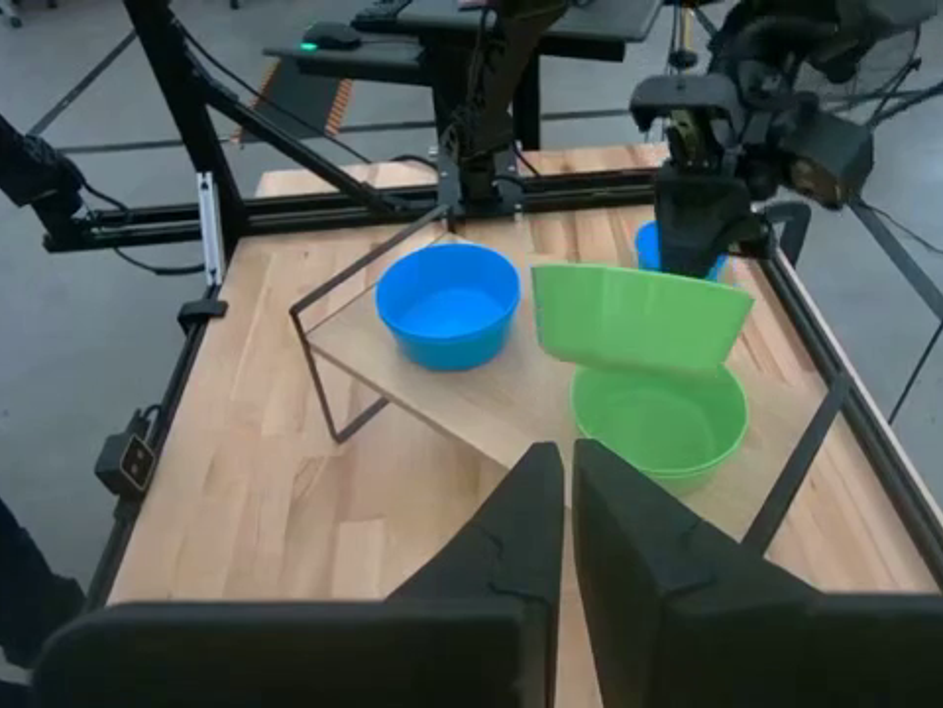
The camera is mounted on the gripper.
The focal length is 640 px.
i need the depth for the green bowl seen at (666,421)
(in millimetres)

465 mm

gripper aperture needed for the blue bowl seen at (448,288), in millimetres?

116 mm

How far back from the lens is the blue bowl seen at (448,288), in millimetres?

584 mm

